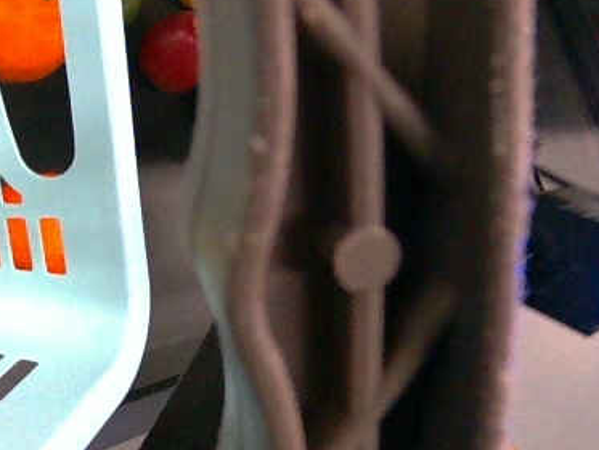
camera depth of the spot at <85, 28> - 196 mm
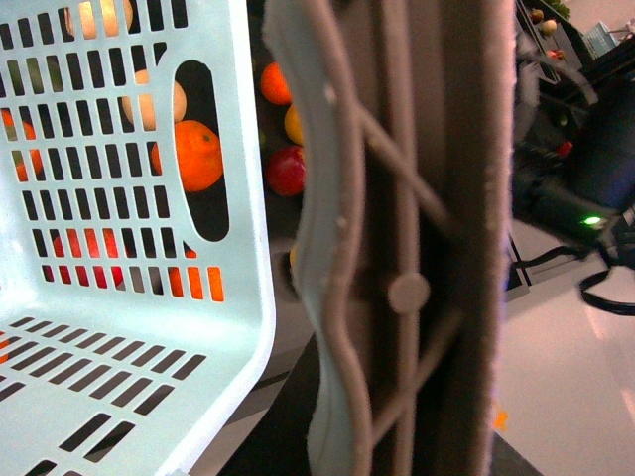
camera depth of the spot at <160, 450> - 170 mm
